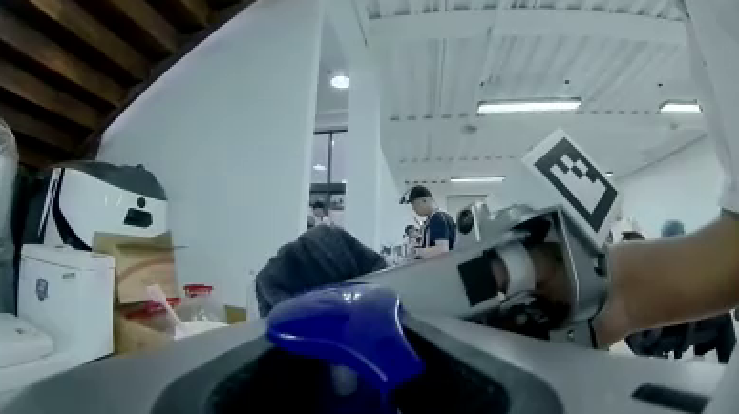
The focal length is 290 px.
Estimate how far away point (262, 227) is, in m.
1.32
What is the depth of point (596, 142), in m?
3.82
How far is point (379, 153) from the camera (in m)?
2.33
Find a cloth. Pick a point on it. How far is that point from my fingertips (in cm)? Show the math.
Where the fingertips would meet: pixel (370, 304), depth ~ 11.0 cm
Cloth: pixel (325, 254), depth ~ 14.1 cm
Forward = object depth - fingertip depth = 14.1 - 11.0 = 3.1 cm
Right of the fingertips ~ -2.0 cm
Down from the fingertips ~ -1.2 cm
Total distance = sqrt(forward**2 + right**2 + down**2) = sqrt(3.1**2 + (-2.0)**2 + (-1.2)**2) = 3.9 cm
